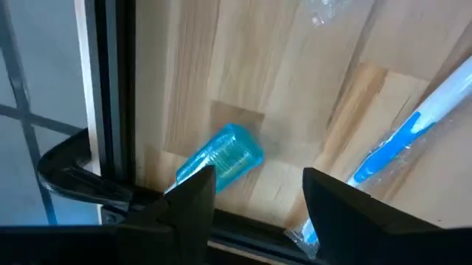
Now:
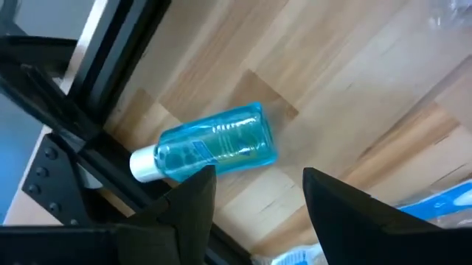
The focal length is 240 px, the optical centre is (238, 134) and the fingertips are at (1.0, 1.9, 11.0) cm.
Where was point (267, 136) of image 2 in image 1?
[247, 146]
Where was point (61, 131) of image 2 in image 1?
[110, 202]
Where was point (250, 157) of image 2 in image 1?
[244, 165]
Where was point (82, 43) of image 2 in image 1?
[91, 132]
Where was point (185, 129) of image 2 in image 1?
[191, 163]
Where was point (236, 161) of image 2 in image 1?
[236, 170]
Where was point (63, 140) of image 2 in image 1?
[114, 207]
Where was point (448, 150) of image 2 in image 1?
[389, 94]
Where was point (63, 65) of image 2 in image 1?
[87, 152]
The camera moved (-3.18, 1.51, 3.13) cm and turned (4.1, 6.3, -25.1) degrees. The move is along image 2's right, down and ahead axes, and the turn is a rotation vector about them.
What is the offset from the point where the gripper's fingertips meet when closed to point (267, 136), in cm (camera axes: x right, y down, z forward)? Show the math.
Match in image 1: (247, 146)
Lens distortion: small
Without the rotation = (247, 146) rotated by (-4.1, -6.3, 25.1) degrees = (212, 160)
Parallax in x = 212 - 267 = -55 px
Pixels from centre = 212 - 238 = -26 px
Depth = (focal length * move right - pixels from centre * move ahead) / parallax = (240 * (-3.18) - (-26) * 3.13) / (-55) = (-763.2 - (-81.38)) / (-55) = -681.82 / (-55) = 12.4 cm
Right of the camera = (x - centre x) * depth / focal length = (267 - 238) * 12.4 / 240 = 1.5 cm
Down from the camera = (y - centre y) * depth / focal length = (136 - 134) * 12.4 / 240 = 0.1 cm
From the fingertips = (right, down, depth) - fingertips = (1.5, 0.1, 12.4) - (1.0, 1.9, 11.0) = (0.5, -1.8, 1.4) cm
Would the fingertips close on that exact spot? no
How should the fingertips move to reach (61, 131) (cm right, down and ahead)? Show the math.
Match in image 1: (110, 202)
Lens distortion: small
Without the rotation = (110, 202) rotated by (-4.1, -6.3, 25.1) degrees = (49, 153)
Parallax in y = 153 - 131 = 22 px
Pixels from centre = 153 - 134 = 19 px
Depth = (focal length * move down - pixels from centre * move ahead) / parallax = (240 * 1.51 - 19 * 3.13) / 22 = (362.4 - 59.47) / 22 = 302.93 / 22 = 13.8 cm
Right of the camera = (x - centre x) * depth / focal length = (61 - 238) * 13.8 / 240 = -10.2 cm
Down from the camera = (y - centre y) * depth / focal length = (131 - 134) * 13.8 / 240 = -0.2 cm
From the fingertips = (right, down, depth) - fingertips = (-10.2, -0.2, 13.8) - (1.0, 1.9, 11.0) = (-11.2, -2.1, 2.8) cm
Would the fingertips close on that exact spot? no
